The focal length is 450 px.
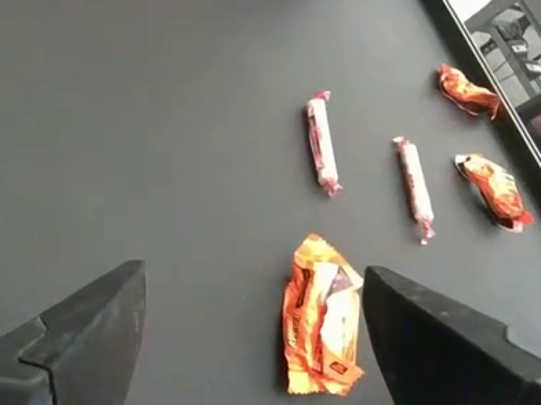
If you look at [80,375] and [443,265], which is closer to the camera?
[80,375]

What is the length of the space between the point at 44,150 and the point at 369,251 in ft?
0.674

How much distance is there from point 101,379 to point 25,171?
0.476 feet

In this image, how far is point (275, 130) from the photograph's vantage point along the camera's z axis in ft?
0.972

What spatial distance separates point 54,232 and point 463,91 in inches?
16.43

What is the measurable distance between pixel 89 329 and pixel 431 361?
5.8 cm

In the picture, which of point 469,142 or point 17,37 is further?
point 469,142

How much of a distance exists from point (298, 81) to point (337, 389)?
211mm

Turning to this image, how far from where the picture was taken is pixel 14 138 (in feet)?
0.620

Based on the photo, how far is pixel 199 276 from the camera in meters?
0.218

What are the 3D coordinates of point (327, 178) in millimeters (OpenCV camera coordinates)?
(36, -15, 294)

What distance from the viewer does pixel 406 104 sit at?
0.416m

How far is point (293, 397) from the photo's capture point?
22.2cm

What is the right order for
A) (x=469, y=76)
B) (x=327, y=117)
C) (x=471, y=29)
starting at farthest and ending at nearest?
(x=471, y=29), (x=469, y=76), (x=327, y=117)

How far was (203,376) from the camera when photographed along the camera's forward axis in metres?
0.199

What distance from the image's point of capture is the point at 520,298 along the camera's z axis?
391mm

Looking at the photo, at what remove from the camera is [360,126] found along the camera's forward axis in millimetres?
358

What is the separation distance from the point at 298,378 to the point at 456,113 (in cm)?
34.8

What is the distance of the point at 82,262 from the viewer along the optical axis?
0.186 metres

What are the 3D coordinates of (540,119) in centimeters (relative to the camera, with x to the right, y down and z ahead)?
(127.2, -39.8, 228.4)

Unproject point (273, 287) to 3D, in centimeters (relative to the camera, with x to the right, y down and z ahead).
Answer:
(0.1, 4.6, 24.3)

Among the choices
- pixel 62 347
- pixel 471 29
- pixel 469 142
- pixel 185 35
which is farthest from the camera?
pixel 471 29
